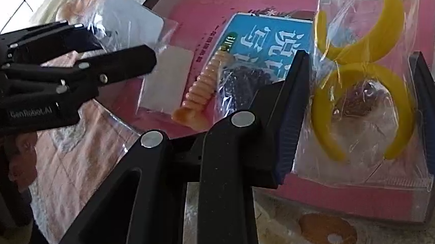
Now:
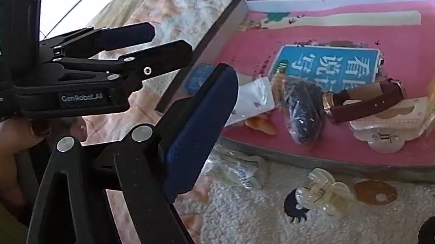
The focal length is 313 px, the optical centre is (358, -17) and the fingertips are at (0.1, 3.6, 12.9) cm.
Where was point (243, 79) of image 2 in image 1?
[182, 55]
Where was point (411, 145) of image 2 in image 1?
[383, 171]
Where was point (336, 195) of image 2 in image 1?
[271, 233]
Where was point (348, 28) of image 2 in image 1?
out of view
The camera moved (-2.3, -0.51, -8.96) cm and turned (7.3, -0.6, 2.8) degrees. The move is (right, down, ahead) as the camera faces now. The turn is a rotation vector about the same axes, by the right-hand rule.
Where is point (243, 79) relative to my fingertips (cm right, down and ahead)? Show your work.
Match in image 1: (182, 55)
Lens distortion: too large to triangulate
Estimated depth ≈ 33.3 cm
Right of the camera ≈ -13.4 cm
Down from the camera ≈ 11.1 cm
Offset = (right, down, depth) - fingertips = (-13.4, 11.1, 33.3) - (0.1, 3.6, 12.9) = (-13.5, 7.5, 20.4) cm
Is that point where the fingertips would close? no
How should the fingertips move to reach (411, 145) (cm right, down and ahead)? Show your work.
Match in image 1: (383, 171)
Lens distortion: large, but it mostly cancels out here
With the camera's turn undone = (383, 171) rotated by (-7.3, 0.6, -2.8) degrees = (400, 229)
Parallax in y = 229 - 145 = 84 px
Pixels from centre = 229 - (-17) = 246 px
Depth = (focal length · move down - pixels from centre · move ahead) / parallax = (313 · (-0.51) - 246 · (-8.96)) / 84 = (-159.63 - (-2204.16)) / 84 = 2044.53 / 84 = 24.3 cm
Right of the camera ≈ 4.6 cm
Down from the camera ≈ 14.1 cm
Offset = (right, down, depth) - fingertips = (4.6, 14.1, 24.3) - (0.1, 3.6, 12.9) = (4.5, 10.5, 11.4) cm
Is that point where the fingertips would close? no
